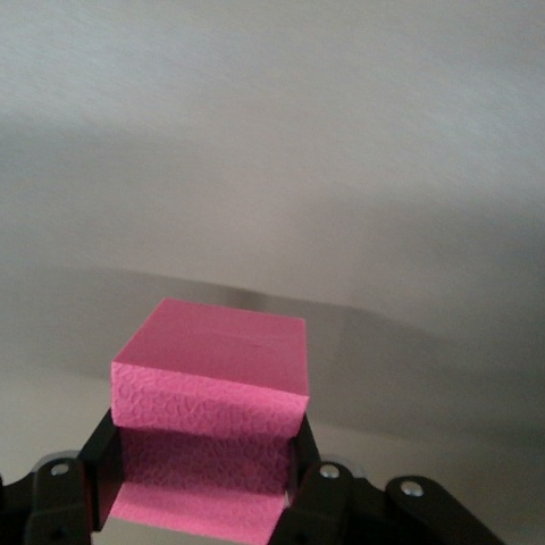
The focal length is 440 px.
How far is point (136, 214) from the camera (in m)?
0.23
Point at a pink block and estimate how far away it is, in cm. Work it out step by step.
Pixel: (211, 386)
Edge pixels: (112, 406), (294, 434)
Size in pixels = √((294 - 112)² + (434 - 406)²) = 184 px
Real size ≈ 5.6 cm
Depth = focal length · real size / size in pixels = 440 · 5.6 / 184 = 13.4 cm
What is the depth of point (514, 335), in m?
0.22
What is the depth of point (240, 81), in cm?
20.0
